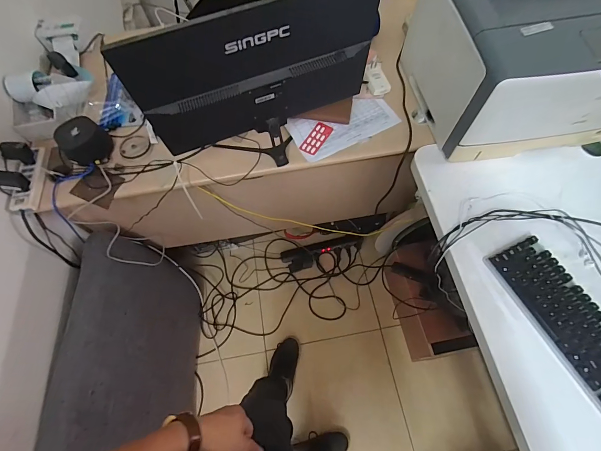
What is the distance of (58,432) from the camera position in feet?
2.426

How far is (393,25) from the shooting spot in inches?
40.16

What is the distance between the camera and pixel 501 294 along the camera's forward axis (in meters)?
0.654

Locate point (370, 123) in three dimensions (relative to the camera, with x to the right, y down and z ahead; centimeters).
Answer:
(19.6, -28.6, 87.5)

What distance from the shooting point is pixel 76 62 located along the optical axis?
40.08 inches

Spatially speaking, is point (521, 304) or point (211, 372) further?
point (211, 372)

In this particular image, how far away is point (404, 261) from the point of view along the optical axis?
1197 mm

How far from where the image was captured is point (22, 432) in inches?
28.13

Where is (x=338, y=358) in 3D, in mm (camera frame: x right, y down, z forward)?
(162, 565, 1329)

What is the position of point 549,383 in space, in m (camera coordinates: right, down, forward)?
(0.466, 0.294, 0.583)

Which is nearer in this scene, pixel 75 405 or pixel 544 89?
pixel 544 89

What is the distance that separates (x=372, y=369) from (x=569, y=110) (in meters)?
1.097

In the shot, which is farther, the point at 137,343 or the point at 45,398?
the point at 137,343

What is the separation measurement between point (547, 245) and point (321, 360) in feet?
3.076

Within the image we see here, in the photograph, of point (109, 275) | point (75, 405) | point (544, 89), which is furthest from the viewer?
point (109, 275)

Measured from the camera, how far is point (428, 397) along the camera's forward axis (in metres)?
1.241

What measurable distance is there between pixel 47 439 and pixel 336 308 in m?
1.024

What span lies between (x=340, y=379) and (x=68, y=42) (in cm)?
156.8

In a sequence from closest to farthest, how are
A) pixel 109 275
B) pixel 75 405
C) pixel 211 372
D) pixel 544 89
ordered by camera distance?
pixel 544 89, pixel 75 405, pixel 109 275, pixel 211 372

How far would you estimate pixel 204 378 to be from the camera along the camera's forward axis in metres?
1.290

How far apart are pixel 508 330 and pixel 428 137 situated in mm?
510

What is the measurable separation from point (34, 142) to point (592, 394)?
143.5 cm

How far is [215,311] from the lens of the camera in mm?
1398
